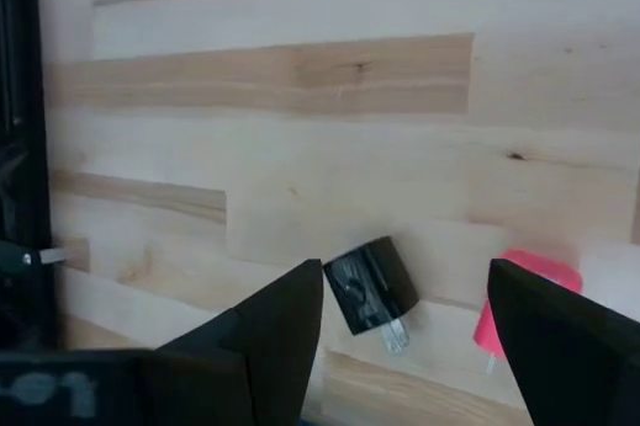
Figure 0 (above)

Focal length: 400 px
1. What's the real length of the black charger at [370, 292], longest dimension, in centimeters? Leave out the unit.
5.5
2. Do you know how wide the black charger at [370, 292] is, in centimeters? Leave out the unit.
3.8
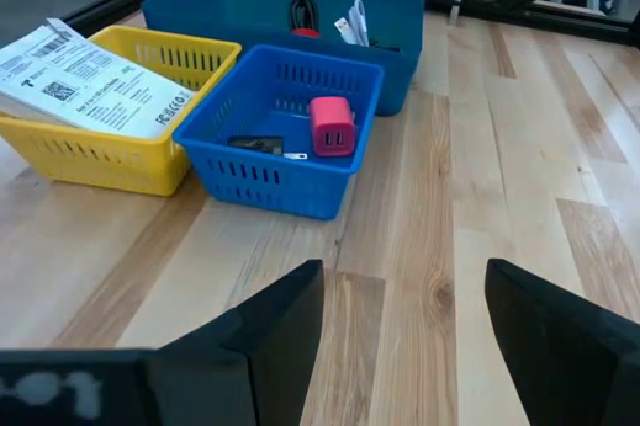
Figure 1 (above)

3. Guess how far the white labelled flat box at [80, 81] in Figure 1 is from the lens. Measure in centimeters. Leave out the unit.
25.6
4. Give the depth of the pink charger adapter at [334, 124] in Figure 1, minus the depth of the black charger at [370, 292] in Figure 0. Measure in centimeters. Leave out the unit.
11.9
